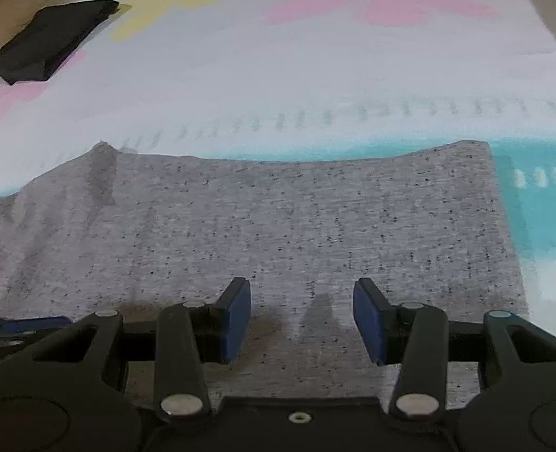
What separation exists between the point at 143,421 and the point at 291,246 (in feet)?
0.611

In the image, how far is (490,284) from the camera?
0.619ft

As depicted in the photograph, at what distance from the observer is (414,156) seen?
244mm

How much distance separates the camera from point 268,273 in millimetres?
234

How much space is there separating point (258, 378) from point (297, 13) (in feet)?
1.341

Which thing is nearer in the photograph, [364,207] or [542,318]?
[542,318]

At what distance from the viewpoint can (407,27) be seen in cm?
36.1

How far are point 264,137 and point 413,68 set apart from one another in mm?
147

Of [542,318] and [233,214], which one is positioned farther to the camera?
[233,214]

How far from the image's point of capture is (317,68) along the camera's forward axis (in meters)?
0.357

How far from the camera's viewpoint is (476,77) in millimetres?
297

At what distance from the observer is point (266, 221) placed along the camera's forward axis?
25.4 cm

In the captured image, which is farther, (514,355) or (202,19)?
(202,19)

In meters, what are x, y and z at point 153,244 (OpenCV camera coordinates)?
(-0.086, 0.013, 0.268)

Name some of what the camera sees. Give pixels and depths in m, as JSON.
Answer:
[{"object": "bed sheet", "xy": [351, 69], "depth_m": 0.343}, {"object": "folded black garment", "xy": [54, 37], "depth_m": 0.579}]

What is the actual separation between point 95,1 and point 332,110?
1.943ft

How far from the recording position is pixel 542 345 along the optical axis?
0.072 m

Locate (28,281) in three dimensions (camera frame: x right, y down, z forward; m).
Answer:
(-0.201, 0.047, 0.278)
